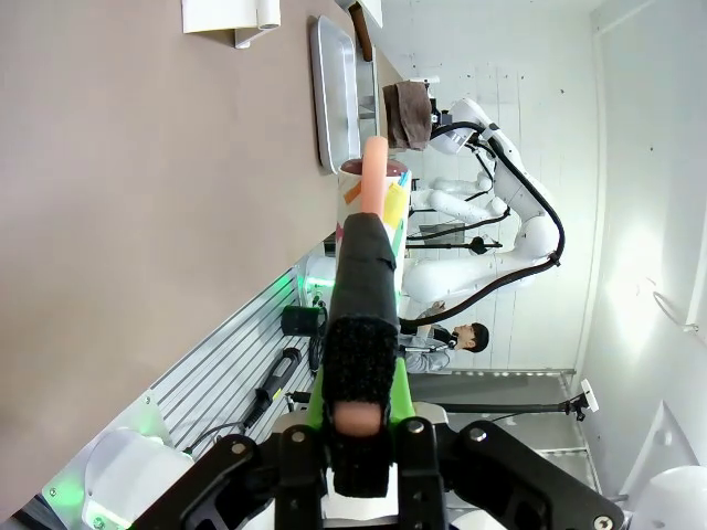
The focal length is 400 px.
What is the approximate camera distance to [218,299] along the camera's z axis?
46.5 cm

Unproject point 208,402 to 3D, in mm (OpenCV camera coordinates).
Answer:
(-277, 212, 666)

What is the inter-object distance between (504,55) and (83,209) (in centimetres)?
389.9

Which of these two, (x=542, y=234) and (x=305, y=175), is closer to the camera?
(x=305, y=175)

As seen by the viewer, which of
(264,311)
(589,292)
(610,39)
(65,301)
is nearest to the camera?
(65,301)

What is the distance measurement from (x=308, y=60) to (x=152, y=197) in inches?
21.19

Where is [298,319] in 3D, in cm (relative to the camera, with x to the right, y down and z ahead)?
(-15.9, 8.7, 100.6)

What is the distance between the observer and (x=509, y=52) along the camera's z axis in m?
3.13

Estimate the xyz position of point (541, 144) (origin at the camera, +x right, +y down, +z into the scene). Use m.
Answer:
(1.726, -1.351, 3.387)

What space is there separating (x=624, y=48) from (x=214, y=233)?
346.5 centimetres

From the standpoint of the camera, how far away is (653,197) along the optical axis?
2278mm

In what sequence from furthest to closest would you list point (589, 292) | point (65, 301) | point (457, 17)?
point (589, 292) → point (457, 17) → point (65, 301)

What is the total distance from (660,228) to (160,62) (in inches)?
117.01

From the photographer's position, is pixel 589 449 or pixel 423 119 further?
pixel 589 449

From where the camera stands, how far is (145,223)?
33.4cm

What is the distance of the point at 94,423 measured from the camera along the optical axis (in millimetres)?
267

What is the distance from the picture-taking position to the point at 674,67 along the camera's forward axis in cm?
164.1

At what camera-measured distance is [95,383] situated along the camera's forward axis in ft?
0.90

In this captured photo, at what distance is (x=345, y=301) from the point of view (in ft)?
0.36

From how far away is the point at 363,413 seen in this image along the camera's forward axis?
0.11 metres

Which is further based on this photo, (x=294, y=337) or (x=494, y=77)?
(x=494, y=77)

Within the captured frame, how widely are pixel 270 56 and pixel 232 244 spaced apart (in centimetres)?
31.8

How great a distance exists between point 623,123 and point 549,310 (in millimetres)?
2136
